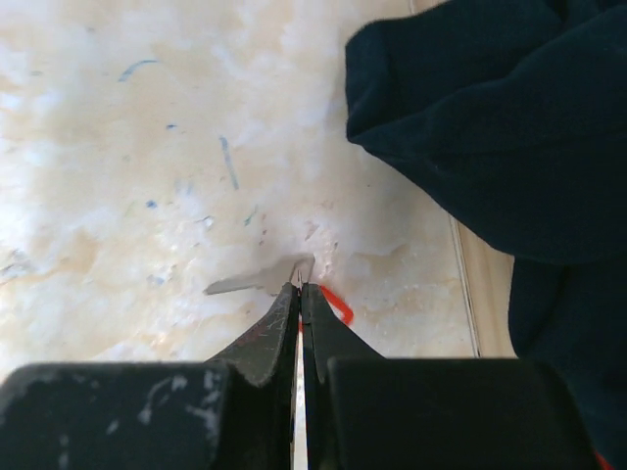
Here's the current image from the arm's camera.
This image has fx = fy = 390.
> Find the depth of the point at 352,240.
~18.8 centimeters
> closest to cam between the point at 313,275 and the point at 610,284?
The point at 610,284
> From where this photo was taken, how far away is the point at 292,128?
~17.7 centimeters
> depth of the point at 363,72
~15.6 centimeters
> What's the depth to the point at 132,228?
~17.0 centimeters
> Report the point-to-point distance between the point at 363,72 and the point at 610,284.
~11.8 centimeters
